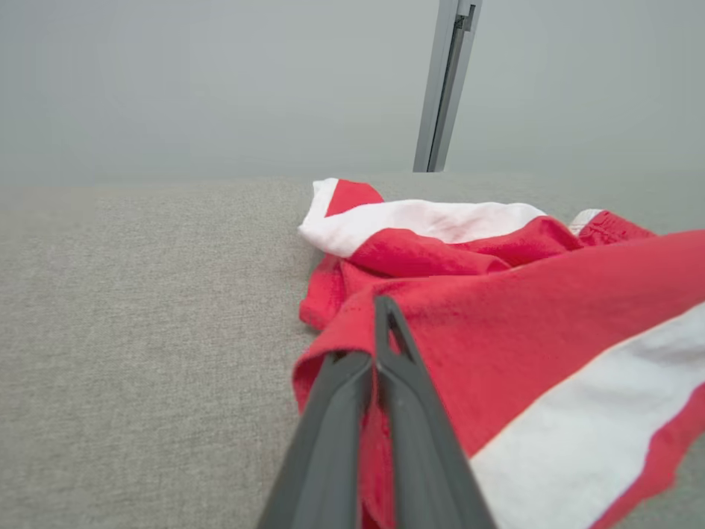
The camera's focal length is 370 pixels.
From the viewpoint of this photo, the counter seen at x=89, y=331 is 0.177 metres away.
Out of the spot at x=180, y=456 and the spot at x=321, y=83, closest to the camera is the spot at x=180, y=456.
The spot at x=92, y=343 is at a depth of 0.171 metres.
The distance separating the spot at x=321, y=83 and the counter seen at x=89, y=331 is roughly 0.499 metres.
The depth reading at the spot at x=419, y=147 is 0.661 metres.
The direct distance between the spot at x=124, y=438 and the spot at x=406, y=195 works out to 0.254 metres.
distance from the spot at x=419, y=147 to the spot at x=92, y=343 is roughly 0.600 metres
